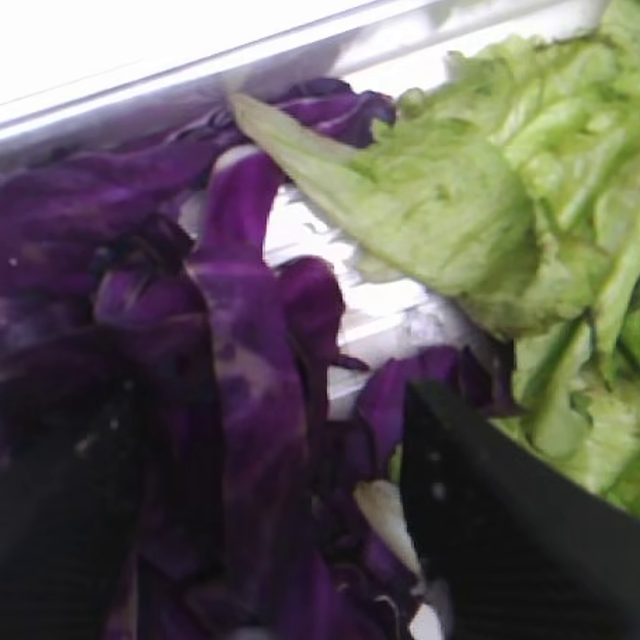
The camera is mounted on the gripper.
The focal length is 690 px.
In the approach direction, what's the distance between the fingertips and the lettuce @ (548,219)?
The forward offset of the lettuce @ (548,219) from the gripper's fingertips along the gripper's pointing direction is 20 millimetres.
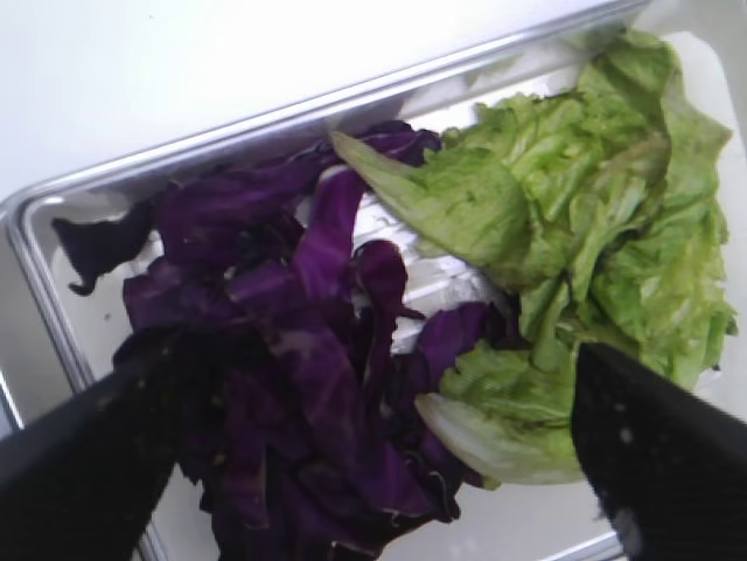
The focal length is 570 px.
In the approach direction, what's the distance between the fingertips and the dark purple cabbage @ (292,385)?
The forward offset of the dark purple cabbage @ (292,385) from the gripper's fingertips along the gripper's pointing direction is 27 millimetres.
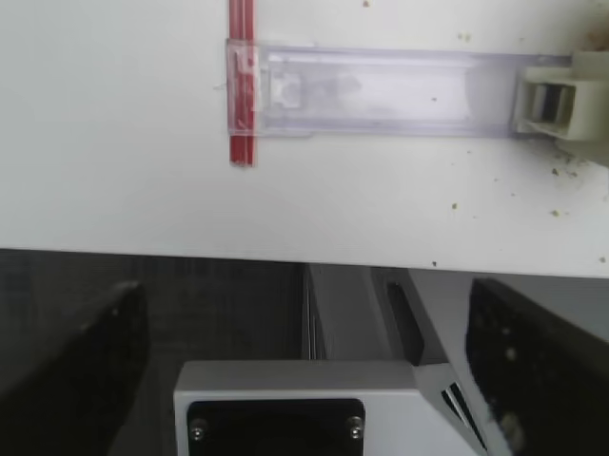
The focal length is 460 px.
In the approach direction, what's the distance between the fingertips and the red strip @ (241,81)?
The forward offset of the red strip @ (241,81) from the gripper's fingertips along the gripper's pointing direction is 103 millimetres.
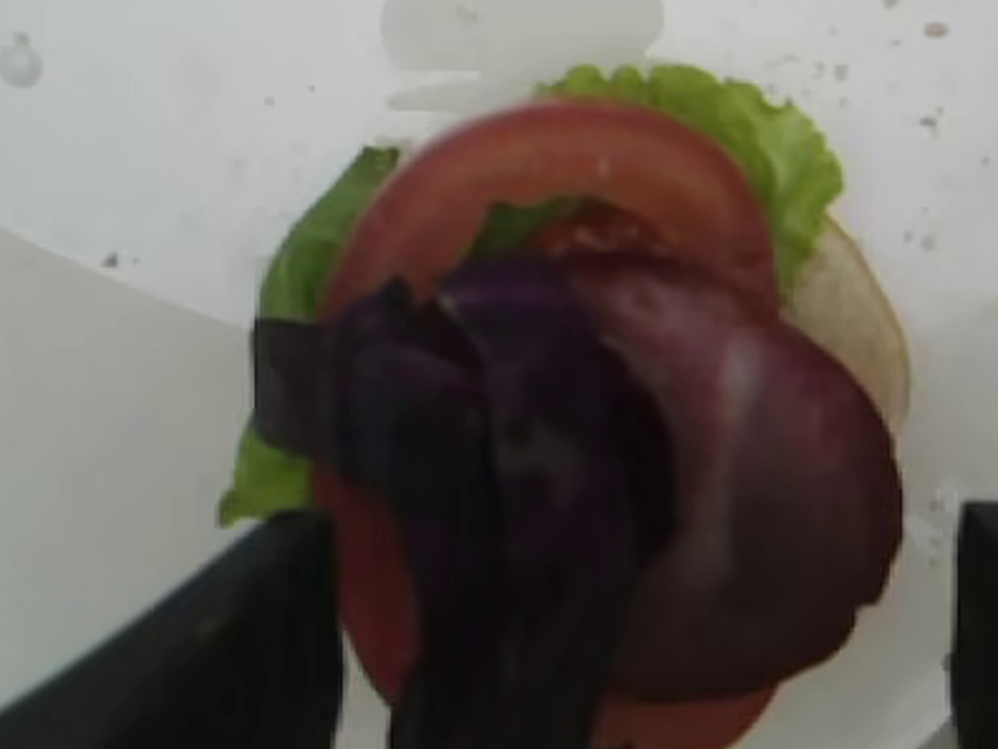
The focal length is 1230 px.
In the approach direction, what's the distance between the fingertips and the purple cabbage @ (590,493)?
The forward offset of the purple cabbage @ (590,493) from the gripper's fingertips along the gripper's pointing direction is 15 millimetres.
